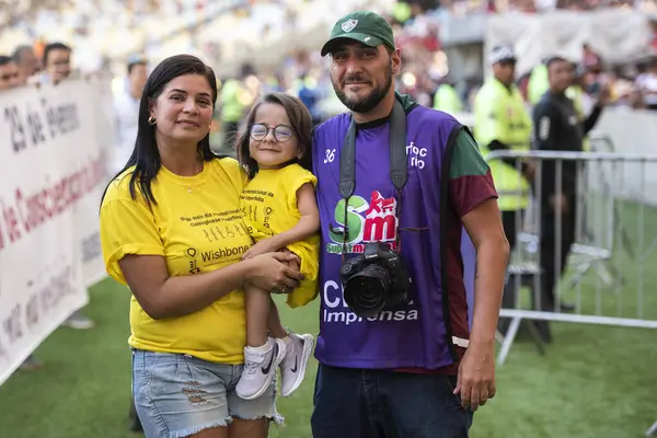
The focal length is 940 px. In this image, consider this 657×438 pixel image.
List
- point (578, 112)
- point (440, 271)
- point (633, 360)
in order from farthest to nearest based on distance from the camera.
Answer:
point (578, 112) > point (633, 360) > point (440, 271)

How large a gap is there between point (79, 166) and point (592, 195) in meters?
5.71

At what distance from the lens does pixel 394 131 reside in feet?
10.0

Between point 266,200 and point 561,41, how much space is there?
48.8 feet

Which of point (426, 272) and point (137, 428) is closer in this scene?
point (426, 272)

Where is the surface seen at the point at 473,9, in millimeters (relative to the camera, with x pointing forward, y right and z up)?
(24078, 3699, 5346)

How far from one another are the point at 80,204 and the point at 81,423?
2737mm

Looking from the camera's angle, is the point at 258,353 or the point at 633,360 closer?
the point at 258,353

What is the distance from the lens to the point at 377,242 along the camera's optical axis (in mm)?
2980

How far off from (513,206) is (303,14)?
2705 cm

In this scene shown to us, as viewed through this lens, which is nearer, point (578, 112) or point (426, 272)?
point (426, 272)

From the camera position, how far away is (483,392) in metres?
2.93

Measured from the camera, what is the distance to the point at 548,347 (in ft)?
24.3

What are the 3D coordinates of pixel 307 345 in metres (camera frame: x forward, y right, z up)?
(3.46, -0.08, -0.46)

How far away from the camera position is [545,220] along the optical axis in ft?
26.5

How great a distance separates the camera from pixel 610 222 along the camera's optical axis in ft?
24.1

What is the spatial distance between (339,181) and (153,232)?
63cm

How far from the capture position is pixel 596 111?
365 inches

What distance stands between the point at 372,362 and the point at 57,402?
3.78 meters

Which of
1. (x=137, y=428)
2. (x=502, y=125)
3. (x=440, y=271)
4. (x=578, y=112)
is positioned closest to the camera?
(x=440, y=271)

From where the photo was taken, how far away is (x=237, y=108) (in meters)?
20.8

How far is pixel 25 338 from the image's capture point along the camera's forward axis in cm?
604

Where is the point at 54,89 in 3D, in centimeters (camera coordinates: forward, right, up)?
(749, -218, 103)
